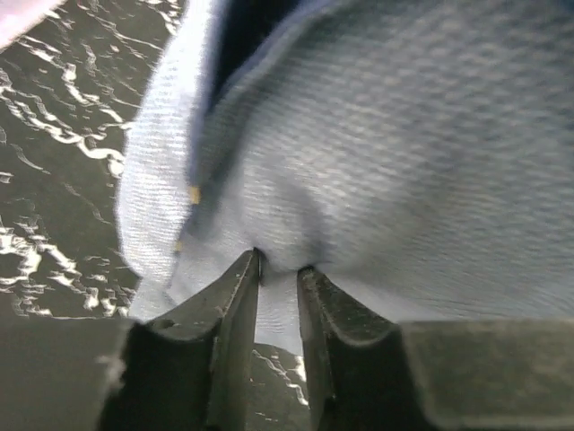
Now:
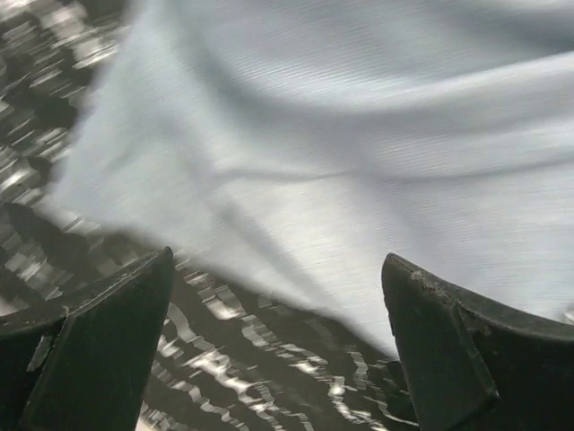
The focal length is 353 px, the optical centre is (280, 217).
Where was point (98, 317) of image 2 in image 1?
on the gripper
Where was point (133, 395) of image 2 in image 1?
on the gripper
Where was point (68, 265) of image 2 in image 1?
out of view
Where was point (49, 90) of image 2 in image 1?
out of view
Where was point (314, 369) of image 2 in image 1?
out of view
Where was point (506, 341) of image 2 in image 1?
on the gripper
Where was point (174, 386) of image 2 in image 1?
out of view
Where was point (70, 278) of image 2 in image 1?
out of view
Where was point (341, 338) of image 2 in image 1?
out of view
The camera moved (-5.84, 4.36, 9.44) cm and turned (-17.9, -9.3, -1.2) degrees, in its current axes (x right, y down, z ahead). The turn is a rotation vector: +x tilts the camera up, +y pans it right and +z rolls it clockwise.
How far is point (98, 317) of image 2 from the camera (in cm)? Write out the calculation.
Same point in image 1: it moves with the camera, so can't triangulate
Estimated depth ≈ 8.7 cm
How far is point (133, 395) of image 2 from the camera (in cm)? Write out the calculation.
Same point in image 1: it moves with the camera, so can't triangulate
Estimated depth ≈ 10.2 cm
